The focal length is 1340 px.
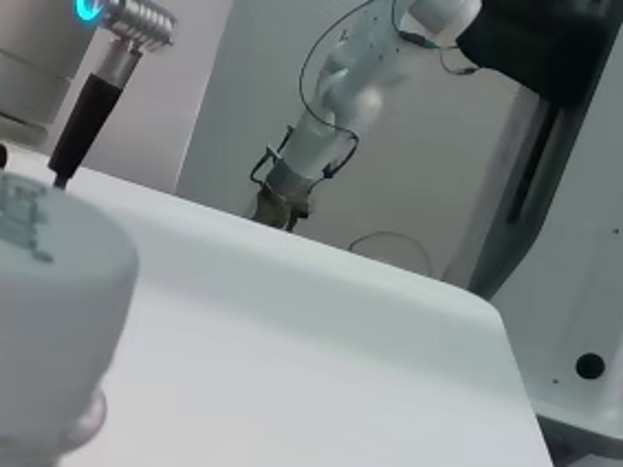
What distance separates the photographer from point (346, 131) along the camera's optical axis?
2.041 meters

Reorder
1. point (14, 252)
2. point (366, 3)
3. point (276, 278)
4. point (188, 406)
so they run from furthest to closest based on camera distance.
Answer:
point (366, 3)
point (276, 278)
point (188, 406)
point (14, 252)

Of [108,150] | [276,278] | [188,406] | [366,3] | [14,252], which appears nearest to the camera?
[14,252]

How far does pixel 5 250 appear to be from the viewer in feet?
0.410

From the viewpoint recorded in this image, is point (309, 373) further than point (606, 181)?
No

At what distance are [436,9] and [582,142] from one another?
32.6 centimetres

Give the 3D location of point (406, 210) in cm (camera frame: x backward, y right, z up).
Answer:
(-260.8, 18.3, 4.5)

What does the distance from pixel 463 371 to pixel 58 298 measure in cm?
55.4

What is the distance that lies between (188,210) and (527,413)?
235 mm

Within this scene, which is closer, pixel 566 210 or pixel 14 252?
pixel 14 252

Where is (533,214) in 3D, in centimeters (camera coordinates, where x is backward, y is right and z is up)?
(-211.9, 34.6, 3.0)

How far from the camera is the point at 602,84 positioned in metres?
2.034

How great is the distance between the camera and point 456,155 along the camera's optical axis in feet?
8.443

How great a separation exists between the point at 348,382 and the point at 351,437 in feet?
0.187

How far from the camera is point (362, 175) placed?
2.589 metres

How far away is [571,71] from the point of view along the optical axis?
81.34 inches

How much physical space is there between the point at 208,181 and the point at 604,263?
91.8 cm

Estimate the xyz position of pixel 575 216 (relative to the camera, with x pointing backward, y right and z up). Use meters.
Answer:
(-2.091, 0.404, 0.026)

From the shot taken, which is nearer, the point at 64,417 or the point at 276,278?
the point at 64,417

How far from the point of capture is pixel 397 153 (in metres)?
2.576

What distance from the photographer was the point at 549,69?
2070 mm

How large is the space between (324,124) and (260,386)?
59.13 inches

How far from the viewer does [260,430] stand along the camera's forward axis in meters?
0.530
